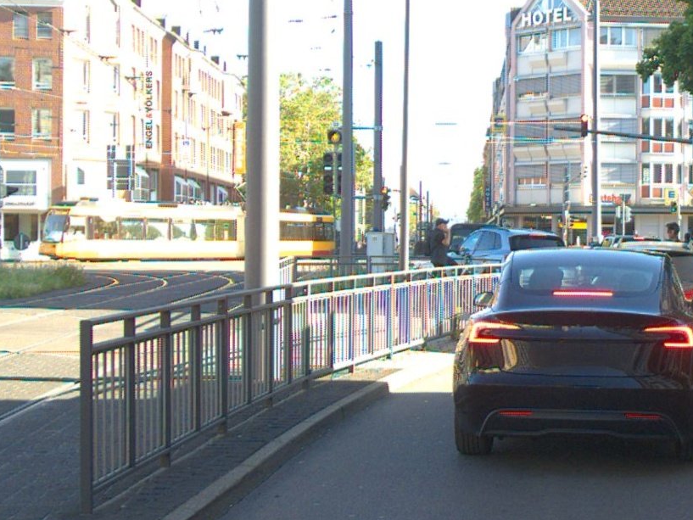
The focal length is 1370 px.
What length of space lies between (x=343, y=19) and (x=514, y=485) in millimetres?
22306

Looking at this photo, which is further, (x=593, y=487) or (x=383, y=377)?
(x=383, y=377)

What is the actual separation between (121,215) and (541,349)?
2844 inches

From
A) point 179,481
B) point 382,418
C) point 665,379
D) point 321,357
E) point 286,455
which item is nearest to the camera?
point 179,481

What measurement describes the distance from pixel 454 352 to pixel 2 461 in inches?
324

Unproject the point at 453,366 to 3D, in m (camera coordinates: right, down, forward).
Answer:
(1.24, 1.17, 15.87)

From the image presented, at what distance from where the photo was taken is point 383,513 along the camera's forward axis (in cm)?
775

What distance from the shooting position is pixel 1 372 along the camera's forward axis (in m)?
14.8

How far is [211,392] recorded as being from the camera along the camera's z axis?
9.49m

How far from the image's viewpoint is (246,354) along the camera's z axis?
34.3 feet

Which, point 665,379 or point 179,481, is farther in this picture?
point 665,379

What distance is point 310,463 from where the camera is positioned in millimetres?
9386

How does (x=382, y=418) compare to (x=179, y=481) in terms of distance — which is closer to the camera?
(x=179, y=481)

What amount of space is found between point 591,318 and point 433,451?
1.72m

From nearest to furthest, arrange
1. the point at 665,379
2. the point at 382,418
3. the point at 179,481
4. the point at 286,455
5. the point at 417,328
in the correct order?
the point at 179,481
the point at 665,379
the point at 286,455
the point at 382,418
the point at 417,328

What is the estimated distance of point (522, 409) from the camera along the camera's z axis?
353 inches

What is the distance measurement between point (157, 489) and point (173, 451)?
1.68 ft

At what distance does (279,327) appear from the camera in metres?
11.5

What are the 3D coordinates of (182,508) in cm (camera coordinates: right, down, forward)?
(-84, 123, 732)

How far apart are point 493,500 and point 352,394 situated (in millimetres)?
4218

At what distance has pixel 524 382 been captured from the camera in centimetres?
894

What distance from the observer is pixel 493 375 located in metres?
9.15

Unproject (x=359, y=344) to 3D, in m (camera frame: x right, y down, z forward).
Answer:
(0.14, 0.84, 14.31)
